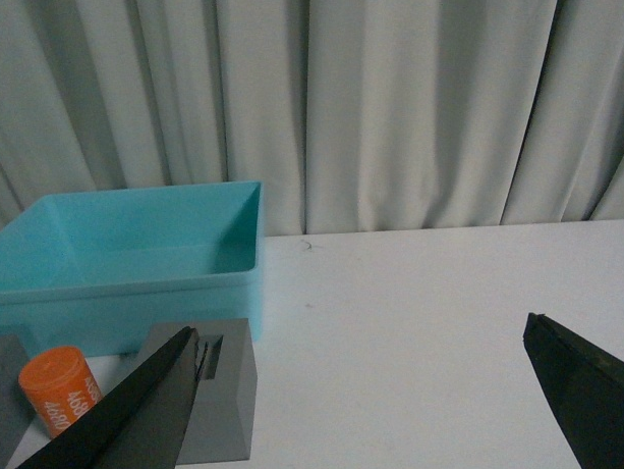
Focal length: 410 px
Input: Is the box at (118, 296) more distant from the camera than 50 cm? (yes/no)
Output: No
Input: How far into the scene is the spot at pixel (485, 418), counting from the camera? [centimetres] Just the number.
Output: 36.8
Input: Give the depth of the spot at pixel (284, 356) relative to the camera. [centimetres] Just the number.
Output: 43.9
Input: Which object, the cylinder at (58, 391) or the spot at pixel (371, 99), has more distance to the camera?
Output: spot at pixel (371, 99)
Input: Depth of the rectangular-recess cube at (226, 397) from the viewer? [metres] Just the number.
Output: 0.296
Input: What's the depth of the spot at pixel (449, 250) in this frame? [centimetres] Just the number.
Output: 60.7
